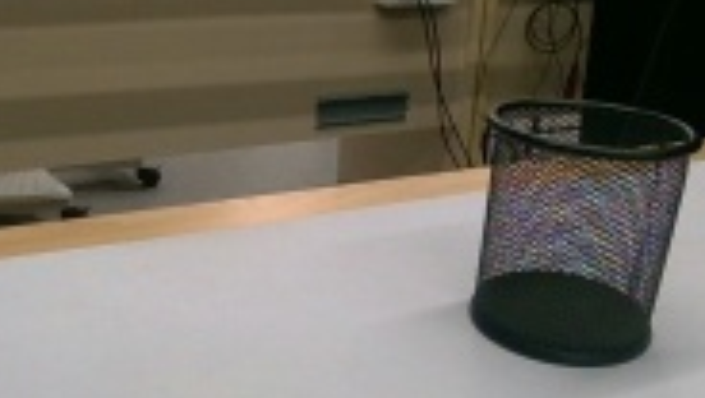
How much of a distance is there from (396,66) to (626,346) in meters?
1.40

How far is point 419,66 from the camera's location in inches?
69.01

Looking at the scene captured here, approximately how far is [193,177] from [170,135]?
0.78 m

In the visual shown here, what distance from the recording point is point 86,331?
14.51 inches

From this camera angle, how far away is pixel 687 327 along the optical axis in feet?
1.33

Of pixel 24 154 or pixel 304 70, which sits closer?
pixel 24 154

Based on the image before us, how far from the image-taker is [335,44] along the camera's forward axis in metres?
1.64

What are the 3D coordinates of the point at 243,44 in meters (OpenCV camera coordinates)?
(-0.207, -0.291, 1.553)

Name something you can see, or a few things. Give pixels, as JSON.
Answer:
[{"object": "mesh cup", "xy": [588, 227]}]

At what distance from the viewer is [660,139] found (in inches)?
15.09

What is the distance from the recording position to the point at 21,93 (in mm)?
1398

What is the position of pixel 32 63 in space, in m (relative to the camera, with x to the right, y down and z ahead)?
(-0.548, -0.233, 1.386)

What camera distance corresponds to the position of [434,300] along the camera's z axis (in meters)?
0.42

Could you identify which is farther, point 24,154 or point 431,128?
point 431,128

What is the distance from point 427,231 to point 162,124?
3.686ft

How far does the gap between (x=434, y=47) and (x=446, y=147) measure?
228 mm

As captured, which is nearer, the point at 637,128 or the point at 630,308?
the point at 630,308

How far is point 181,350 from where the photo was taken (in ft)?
1.17
